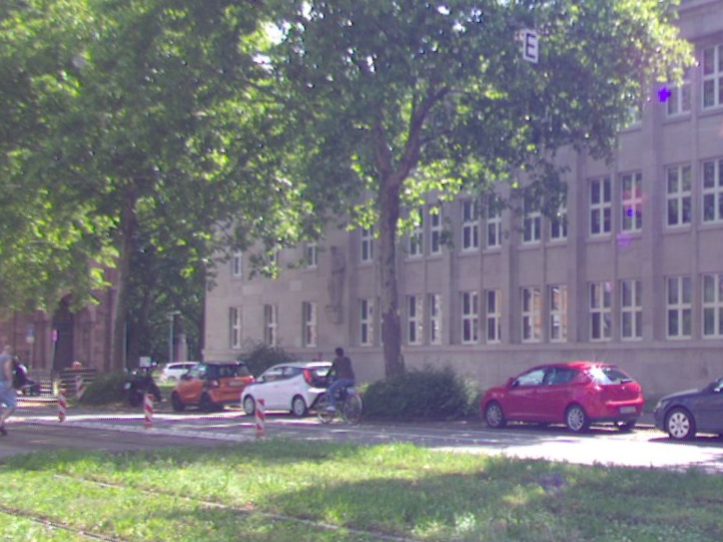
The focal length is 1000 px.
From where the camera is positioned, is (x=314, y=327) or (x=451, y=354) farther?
(x=314, y=327)

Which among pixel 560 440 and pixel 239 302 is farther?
pixel 239 302

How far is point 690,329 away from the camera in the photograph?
1365 inches

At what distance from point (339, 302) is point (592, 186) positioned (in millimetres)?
14386

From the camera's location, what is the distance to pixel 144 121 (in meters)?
27.6

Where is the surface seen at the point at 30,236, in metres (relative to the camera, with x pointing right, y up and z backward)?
(-15.89, 1.55, -54.57)

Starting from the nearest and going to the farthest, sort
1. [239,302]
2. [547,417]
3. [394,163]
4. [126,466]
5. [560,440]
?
[126,466], [560,440], [547,417], [394,163], [239,302]

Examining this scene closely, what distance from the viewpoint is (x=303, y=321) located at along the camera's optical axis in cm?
4682

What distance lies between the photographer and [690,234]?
29843 mm

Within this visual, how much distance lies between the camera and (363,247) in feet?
147

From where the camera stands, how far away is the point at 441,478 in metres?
11.3

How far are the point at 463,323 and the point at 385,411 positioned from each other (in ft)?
46.9

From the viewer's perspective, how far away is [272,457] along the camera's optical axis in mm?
14862

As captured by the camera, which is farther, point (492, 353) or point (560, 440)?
point (492, 353)

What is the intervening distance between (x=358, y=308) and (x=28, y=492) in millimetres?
32927

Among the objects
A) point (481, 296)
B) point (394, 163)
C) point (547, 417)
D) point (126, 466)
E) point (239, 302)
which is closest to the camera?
point (126, 466)

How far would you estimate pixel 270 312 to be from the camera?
49.7 metres

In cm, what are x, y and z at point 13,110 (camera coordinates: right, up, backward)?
(-1031, 473, -3404)

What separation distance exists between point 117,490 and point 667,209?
2338 cm

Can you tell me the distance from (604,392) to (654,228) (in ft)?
42.1

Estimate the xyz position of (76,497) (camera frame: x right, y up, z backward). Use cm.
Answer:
(-273, -219, -1059)

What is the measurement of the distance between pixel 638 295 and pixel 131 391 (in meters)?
17.7

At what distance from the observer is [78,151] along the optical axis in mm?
31327
